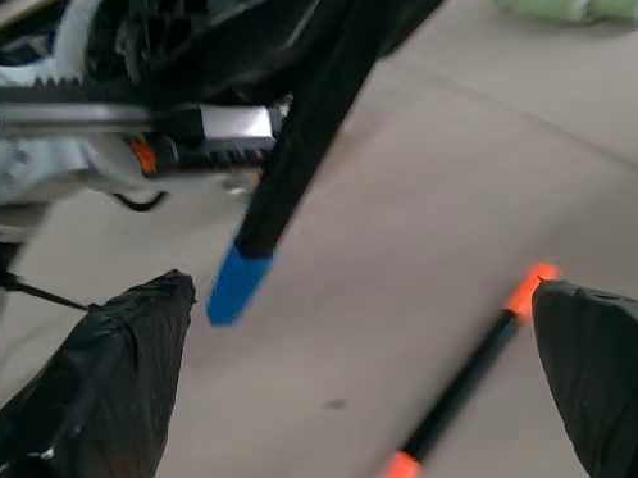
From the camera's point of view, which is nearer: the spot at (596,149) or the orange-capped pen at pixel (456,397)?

The orange-capped pen at pixel (456,397).

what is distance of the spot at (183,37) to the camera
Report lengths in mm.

97mm.

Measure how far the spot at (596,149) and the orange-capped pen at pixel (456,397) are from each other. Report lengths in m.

0.166m.

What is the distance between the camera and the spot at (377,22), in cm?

7.5cm.

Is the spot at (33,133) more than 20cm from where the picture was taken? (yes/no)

No.

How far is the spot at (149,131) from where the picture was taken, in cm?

10.7cm.

